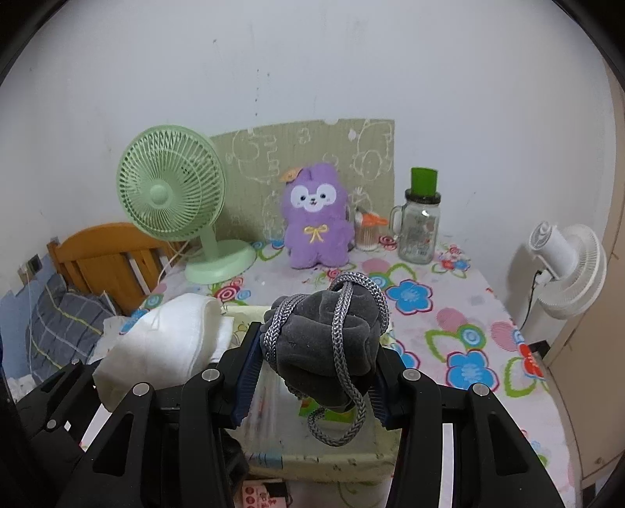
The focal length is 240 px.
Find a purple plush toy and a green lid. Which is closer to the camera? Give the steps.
Purple plush toy: pixel (317, 235), depth ≈ 44.9 cm
Green lid: pixel (424, 179), depth ≈ 37.4 cm
Compare the depths: 37.4 < 44.9
Closer: green lid
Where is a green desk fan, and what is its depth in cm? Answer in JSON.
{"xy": [170, 172], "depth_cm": 30.9}
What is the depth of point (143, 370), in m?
0.09
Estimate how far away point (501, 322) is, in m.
0.29
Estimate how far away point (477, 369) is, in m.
0.24
